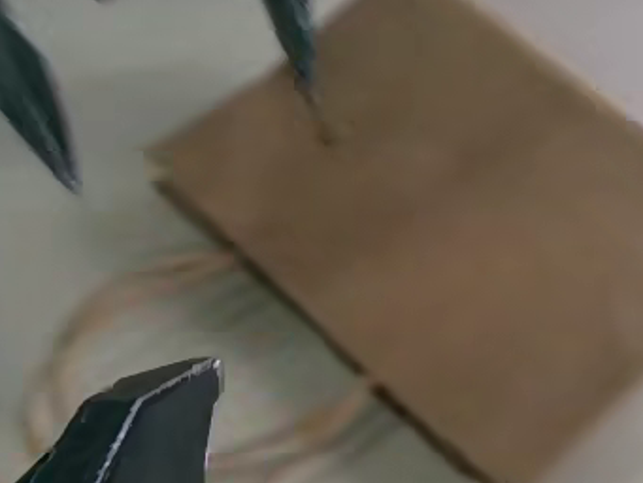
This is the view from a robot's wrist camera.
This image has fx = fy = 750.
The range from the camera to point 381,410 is 25.5 centimeters.
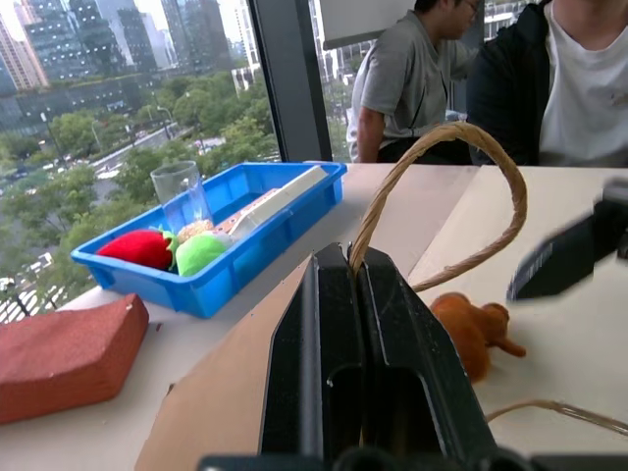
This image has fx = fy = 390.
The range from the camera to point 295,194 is 51.3 centimeters.
